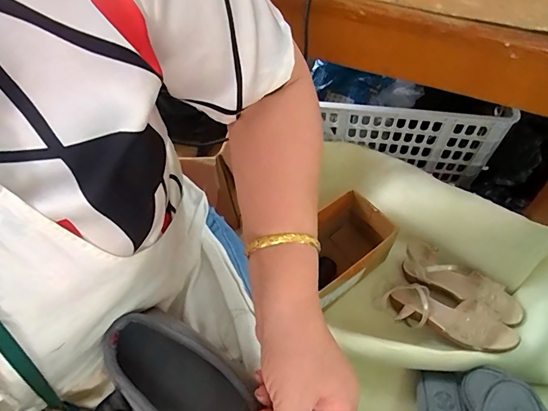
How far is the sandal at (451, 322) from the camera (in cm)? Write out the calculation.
Edges: (391, 289), (517, 345)
Physical size ≈ 27.7 cm
Apparent size = sqrt((517 - 391)^2 + (345 - 289)^2) = 138 px
Focal length ≈ 390 px
Depth = focal length * physical size / apparent size = 390 * 27.7 / 138 = 78.3 cm
